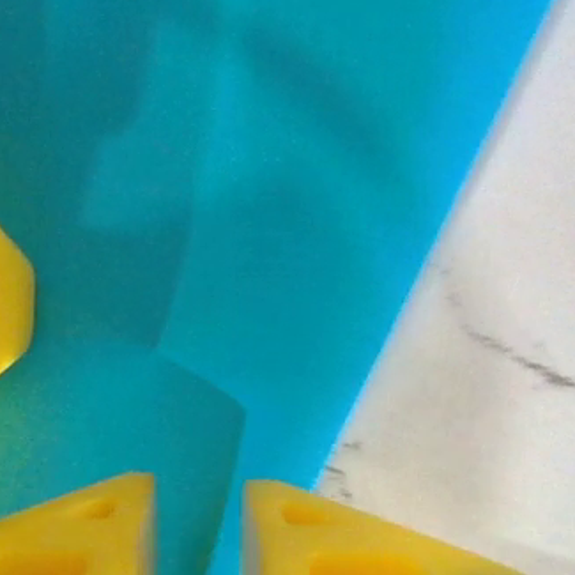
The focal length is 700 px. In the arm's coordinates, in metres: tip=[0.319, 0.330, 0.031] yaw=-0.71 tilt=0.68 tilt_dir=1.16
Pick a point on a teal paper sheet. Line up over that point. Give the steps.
Teal paper sheet: pixel (225, 78)
Spot straight below the gripper: (227, 495)
Offset right in the picture ≈ 0.001 m
Offset up in the picture ≈ 0.069 m
Picture right, in the arm's axes = (cos(yaw), sin(yaw)) = (cos(-0.71), sin(-0.71)) = (0.758, -0.652)
Picture up, in the arm's axes = (-sin(yaw), cos(yaw)) = (0.652, 0.758)
Move = offset right * picture right + offset up * picture up = 0.001 * (0.758, -0.652) + 0.069 * (0.652, 0.758) = (0.046, 0.052) m
Target = tip + move = (0.319, 0.330) + (0.046, 0.052) = (0.365, 0.382) m
Distance to move = sqrt(0.046^2 + 0.052^2) = 0.069 m
Lined up before the move (within 0.02 m)? 0.069 >= 0.02, so no
